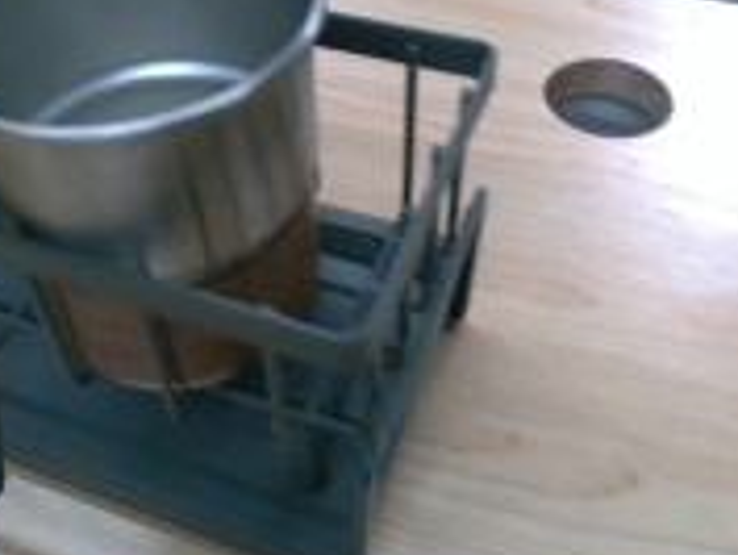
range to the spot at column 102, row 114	21 cm
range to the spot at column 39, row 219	16 cm
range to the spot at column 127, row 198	16 cm
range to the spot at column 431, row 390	27 cm
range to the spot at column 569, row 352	28 cm
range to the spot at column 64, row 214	16 cm
